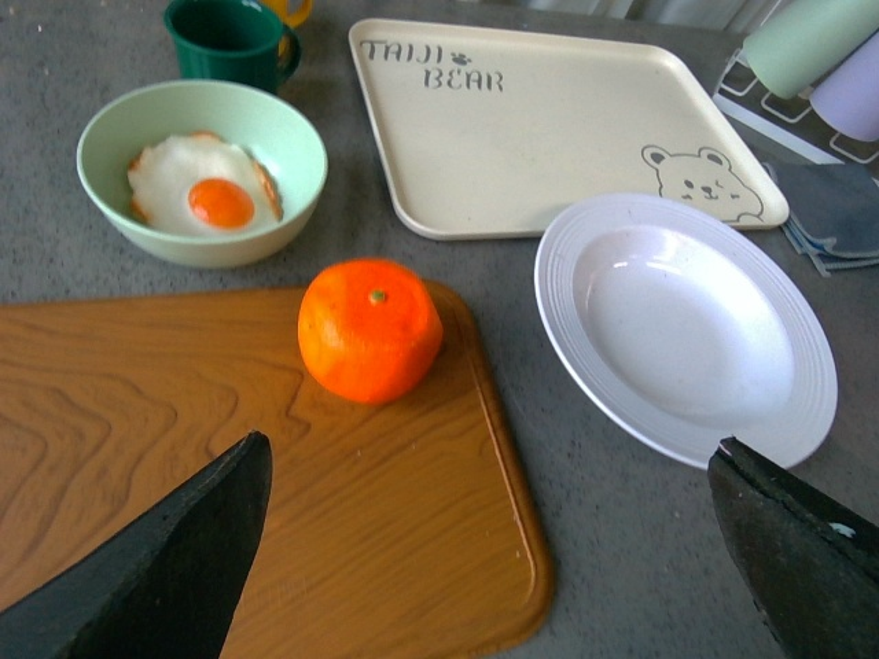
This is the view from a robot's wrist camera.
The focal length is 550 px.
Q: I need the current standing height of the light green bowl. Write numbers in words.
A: six centimetres
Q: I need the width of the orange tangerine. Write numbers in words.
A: seven centimetres
